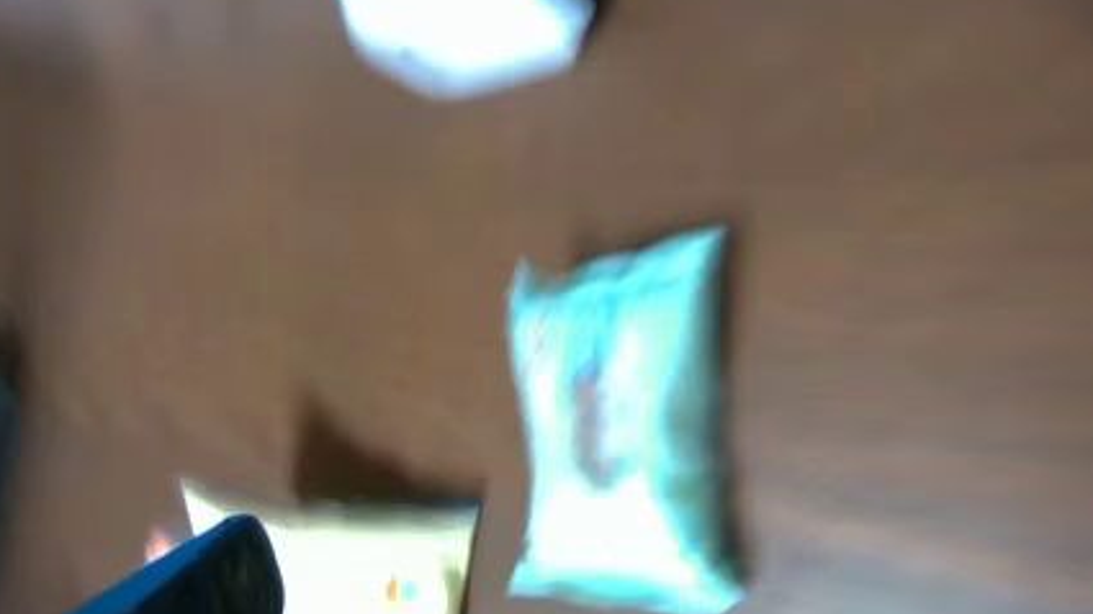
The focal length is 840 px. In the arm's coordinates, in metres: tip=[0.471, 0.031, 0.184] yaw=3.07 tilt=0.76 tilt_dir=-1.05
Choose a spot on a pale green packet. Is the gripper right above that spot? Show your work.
Pale green packet: at (613, 327)
Where the gripper would land: (962, 467)
Gap right in the image ≈ -0.113 m
Gap up in the image ≈ 0.047 m
Image right, in the arm's axes = (cos(yaw), sin(yaw)) = (cos(3.07), sin(3.07)) = (-0.997, 0.072)
Image up, in the arm's axes = (-sin(yaw), cos(yaw)) = (-0.072, -0.997)
Move = gap right * image right + gap up * image up = -0.113 * (-0.997, 0.072) + 0.047 * (-0.072, -0.997) = (0.109, -0.055) m
New position = tip + move = (0.471, 0.031) + (0.109, -0.055) = (0.580, -0.024) m
Length of the move = sqrt(0.109^2 + (-0.055)^2) = 0.122 m
Lined up (within 0.02 m)? 0.122 >= 0.02, so no
